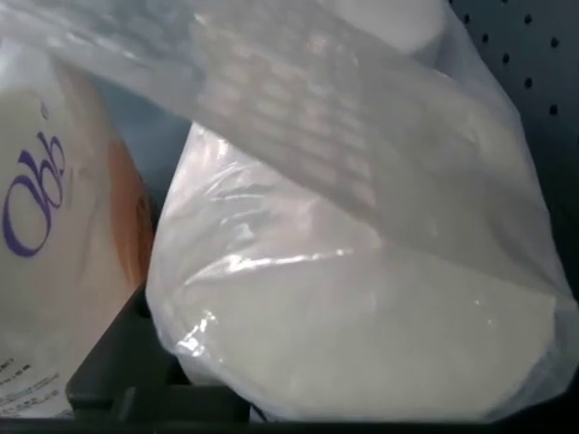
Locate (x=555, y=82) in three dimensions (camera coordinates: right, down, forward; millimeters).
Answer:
(148, -75, 216)

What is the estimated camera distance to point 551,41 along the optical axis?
22.0 centimetres

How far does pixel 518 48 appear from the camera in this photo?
238mm

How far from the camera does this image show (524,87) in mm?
233

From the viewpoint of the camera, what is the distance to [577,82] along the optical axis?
205 mm

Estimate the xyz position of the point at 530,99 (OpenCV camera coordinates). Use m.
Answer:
(0.142, -0.069, 0.229)

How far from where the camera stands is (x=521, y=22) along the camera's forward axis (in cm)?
23.7

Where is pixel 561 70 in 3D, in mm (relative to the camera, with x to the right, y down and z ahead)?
(150, -81, 213)

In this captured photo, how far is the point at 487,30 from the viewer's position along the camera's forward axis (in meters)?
0.258

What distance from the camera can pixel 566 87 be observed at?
0.210 meters

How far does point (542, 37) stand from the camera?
0.224m

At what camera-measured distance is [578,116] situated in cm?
20.4
